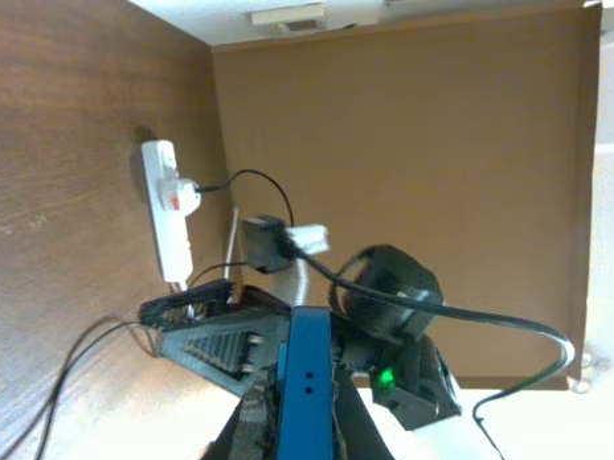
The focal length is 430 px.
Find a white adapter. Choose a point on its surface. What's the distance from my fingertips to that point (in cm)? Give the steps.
Where the fingertips would meet: pixel (308, 391), depth ~ 9.5 cm
White adapter: pixel (174, 196), depth ~ 59.2 cm
Ahead = object depth - fingertip depth = 59.2 - 9.5 = 49.7 cm
Right of the fingertips ~ -19.0 cm
Down from the fingertips ~ -9.3 cm
Distance = sqrt(ahead**2 + right**2 + down**2) = sqrt(49.7**2 + (-19.0)**2 + (-9.3)**2) = 54.0 cm
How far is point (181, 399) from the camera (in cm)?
66.4
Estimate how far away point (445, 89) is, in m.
0.89
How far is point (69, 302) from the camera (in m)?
0.42
